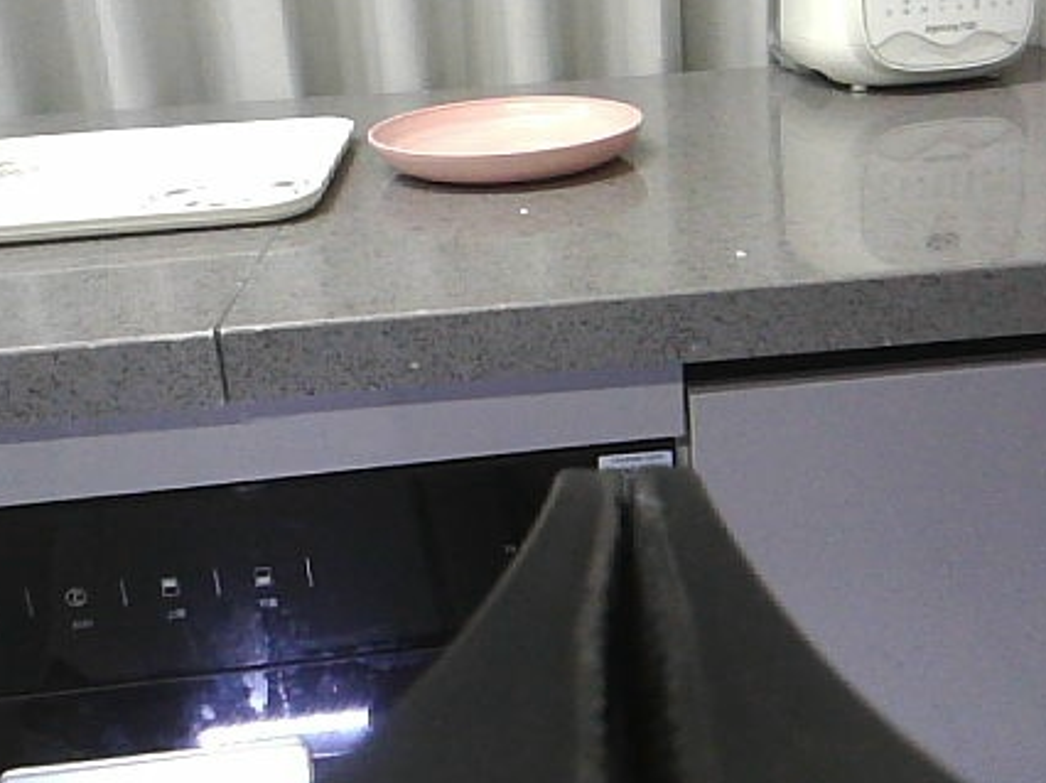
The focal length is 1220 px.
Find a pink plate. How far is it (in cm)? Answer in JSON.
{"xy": [543, 126], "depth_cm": 94.8}
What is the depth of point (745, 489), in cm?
66.1
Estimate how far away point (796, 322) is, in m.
0.620
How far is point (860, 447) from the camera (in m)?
0.659
